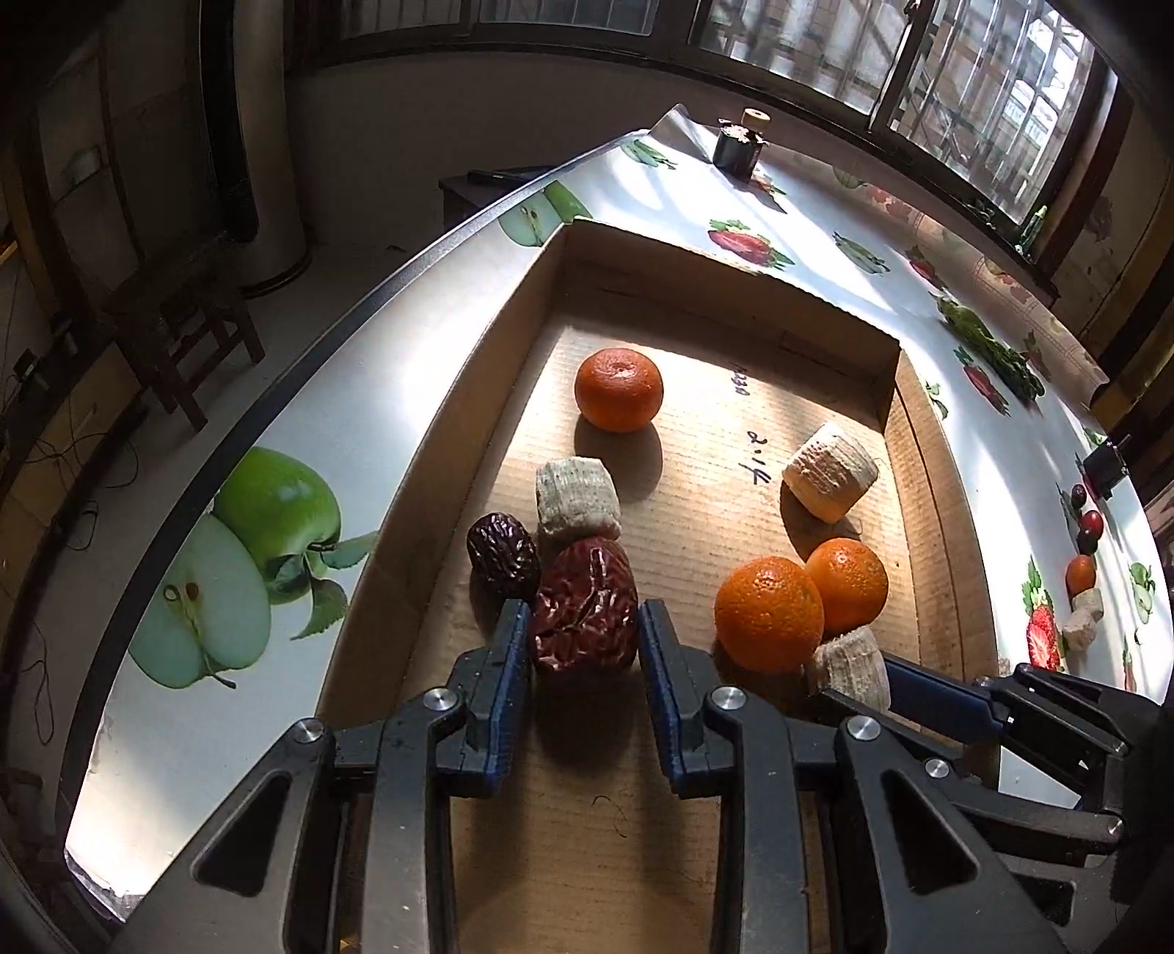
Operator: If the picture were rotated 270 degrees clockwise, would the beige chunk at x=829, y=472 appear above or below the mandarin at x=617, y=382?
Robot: above
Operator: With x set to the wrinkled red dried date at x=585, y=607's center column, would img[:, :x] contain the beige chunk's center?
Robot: no
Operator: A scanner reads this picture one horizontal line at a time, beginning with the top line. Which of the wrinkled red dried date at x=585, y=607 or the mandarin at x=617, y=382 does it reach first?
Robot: the mandarin
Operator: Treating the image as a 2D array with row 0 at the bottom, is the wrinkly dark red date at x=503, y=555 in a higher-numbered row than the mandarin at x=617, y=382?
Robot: no
